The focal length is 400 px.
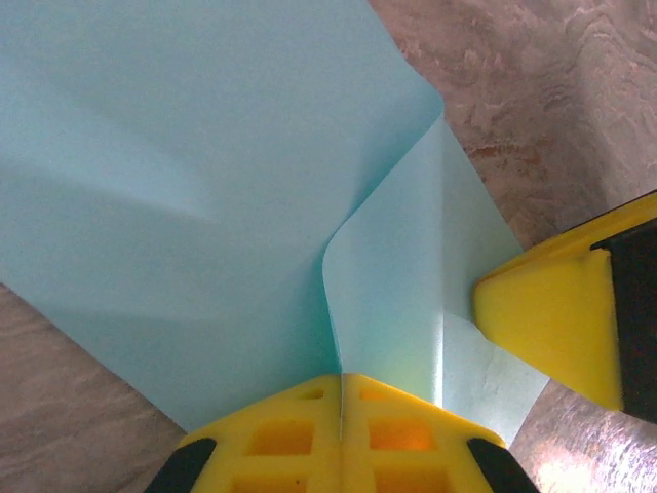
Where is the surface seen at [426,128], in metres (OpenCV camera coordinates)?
(0.025, -0.032, 0.109)

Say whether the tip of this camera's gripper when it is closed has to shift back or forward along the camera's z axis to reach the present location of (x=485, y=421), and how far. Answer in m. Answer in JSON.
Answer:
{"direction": "forward", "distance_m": 0.026}

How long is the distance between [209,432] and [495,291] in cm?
7.8

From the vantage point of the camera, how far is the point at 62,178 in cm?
7.1

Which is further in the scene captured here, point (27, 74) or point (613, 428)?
point (613, 428)

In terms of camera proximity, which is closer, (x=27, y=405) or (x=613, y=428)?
(x=27, y=405)

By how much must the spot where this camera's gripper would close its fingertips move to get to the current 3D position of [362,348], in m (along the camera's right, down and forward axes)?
(0.006, -0.010, 0.005)

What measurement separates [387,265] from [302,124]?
0.04 metres

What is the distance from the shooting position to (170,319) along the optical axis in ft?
0.26

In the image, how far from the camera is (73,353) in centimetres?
7.1

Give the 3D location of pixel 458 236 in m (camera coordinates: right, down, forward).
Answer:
(0.035, -0.003, 0.114)

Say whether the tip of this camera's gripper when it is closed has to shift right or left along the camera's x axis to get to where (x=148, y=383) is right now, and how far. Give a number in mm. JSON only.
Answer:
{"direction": "left", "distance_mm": 37}

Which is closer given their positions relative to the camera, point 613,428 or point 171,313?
point 171,313

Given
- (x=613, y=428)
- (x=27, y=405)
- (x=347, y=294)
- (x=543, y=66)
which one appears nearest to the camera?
(x=27, y=405)

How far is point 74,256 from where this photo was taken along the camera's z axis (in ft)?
0.23

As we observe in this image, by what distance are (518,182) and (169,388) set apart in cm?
11.4

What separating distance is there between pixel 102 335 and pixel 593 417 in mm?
164

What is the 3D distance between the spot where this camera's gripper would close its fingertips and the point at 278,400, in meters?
0.02

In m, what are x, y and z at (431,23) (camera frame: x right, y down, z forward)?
(0.027, -0.062, 0.111)

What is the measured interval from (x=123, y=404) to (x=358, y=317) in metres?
0.05

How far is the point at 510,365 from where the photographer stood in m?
0.12

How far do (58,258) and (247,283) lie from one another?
3.5 centimetres

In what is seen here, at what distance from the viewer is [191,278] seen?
0.265 feet

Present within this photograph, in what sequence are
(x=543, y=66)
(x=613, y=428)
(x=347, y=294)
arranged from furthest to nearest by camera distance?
(x=613, y=428) → (x=543, y=66) → (x=347, y=294)

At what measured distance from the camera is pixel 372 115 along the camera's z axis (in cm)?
10.1

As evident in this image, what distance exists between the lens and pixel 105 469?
0.07 meters

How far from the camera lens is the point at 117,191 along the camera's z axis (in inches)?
2.94
